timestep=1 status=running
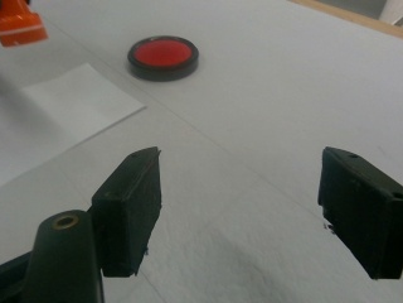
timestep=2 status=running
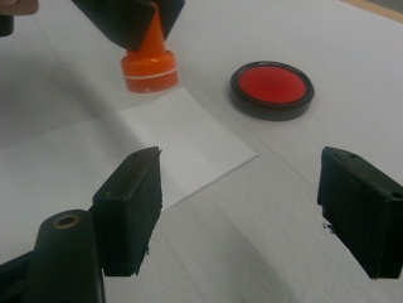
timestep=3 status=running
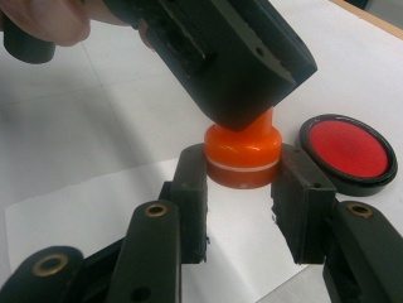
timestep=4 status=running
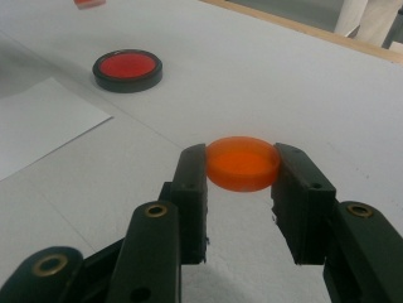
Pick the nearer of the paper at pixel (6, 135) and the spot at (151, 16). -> The paper at pixel (6, 135).
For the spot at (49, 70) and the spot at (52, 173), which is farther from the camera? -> The spot at (49, 70).
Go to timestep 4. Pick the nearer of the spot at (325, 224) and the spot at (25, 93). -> The spot at (325, 224).
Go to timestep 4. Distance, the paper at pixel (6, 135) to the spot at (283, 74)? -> Roughly 269 mm.
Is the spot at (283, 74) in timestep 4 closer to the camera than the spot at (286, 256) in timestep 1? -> No.
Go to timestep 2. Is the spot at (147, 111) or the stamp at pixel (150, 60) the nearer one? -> The stamp at pixel (150, 60).
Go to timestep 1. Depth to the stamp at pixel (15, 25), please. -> Roughly 158 mm.
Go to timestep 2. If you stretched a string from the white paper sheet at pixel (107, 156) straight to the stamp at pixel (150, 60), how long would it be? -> Roughly 88 mm.
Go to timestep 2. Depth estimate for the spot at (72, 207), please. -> Roughly 160 mm.
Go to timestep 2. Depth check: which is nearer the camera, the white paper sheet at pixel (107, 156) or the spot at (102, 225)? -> The spot at (102, 225).
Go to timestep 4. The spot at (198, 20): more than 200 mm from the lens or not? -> Yes.
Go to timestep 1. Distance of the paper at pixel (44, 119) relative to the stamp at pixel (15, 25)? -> Roughly 79 mm.
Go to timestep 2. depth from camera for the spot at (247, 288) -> Roughly 128 mm.
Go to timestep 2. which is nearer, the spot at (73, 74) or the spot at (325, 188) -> The spot at (325, 188).
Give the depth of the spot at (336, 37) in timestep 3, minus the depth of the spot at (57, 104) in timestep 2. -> 111 mm.
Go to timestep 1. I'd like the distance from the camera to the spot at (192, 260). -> Roughly 142 mm.
